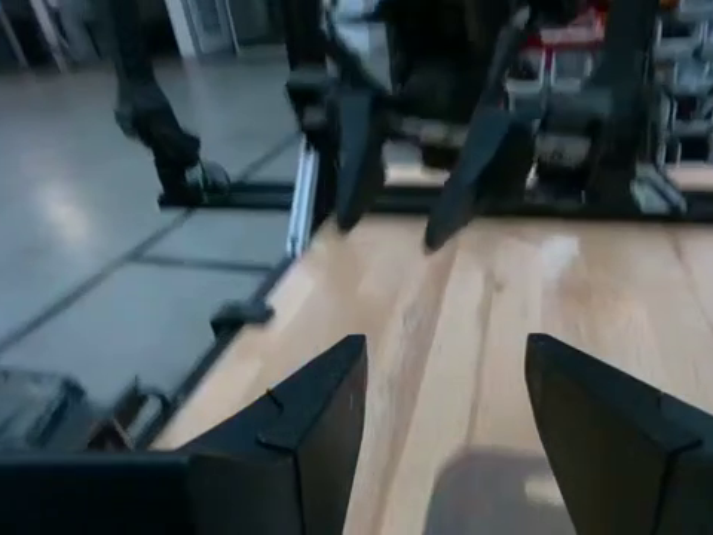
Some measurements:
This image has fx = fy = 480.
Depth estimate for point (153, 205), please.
3.05 meters
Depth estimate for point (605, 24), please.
0.47 meters
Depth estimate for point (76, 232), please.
2.84 meters
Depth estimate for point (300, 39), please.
0.55 meters
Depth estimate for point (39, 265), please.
2.55 meters
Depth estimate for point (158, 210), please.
2.97 meters
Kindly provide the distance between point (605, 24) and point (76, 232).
2.99 meters
